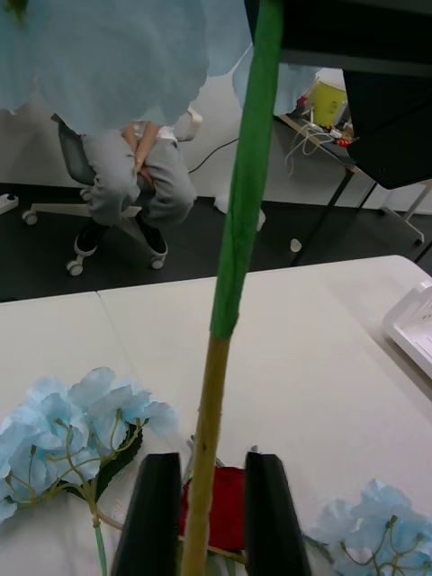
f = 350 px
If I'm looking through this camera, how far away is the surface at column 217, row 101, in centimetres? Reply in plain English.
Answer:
The depth of the surface at column 217, row 101 is 198.9 centimetres.
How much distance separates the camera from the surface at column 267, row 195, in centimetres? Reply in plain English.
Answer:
The surface at column 267, row 195 sits 269.8 centimetres from the camera.
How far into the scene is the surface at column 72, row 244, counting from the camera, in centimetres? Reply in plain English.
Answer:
The distance from the camera to the surface at column 72, row 244 is 164.5 centimetres.
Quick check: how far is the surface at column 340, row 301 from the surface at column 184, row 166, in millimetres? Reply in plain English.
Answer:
Between the surface at column 340, row 301 and the surface at column 184, row 166, the distance is 951 millimetres.
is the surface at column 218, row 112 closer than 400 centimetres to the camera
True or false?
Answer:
True.
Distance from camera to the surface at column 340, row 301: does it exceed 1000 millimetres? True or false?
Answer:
False.
